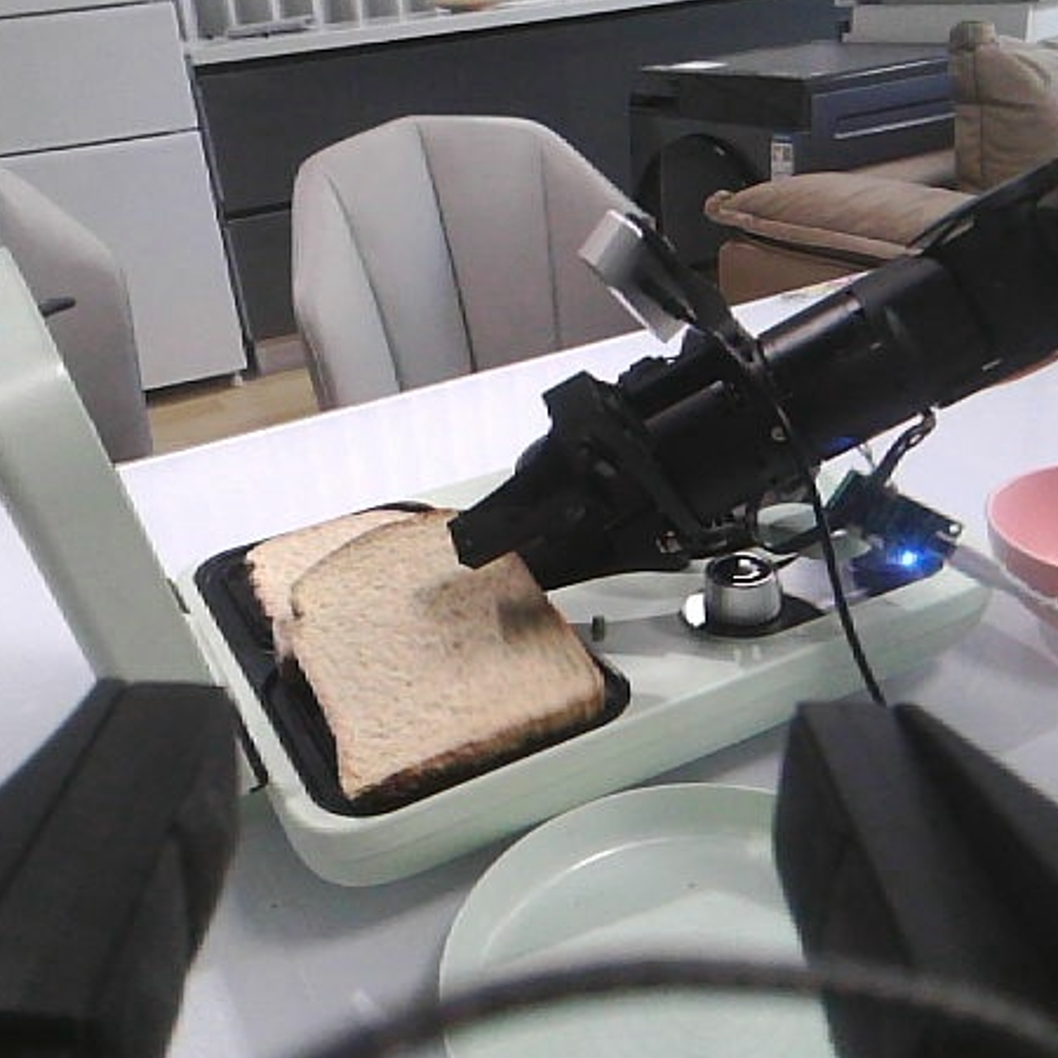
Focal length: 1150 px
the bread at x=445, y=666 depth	46.5 centimeters.
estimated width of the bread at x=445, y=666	10.4 centimeters.
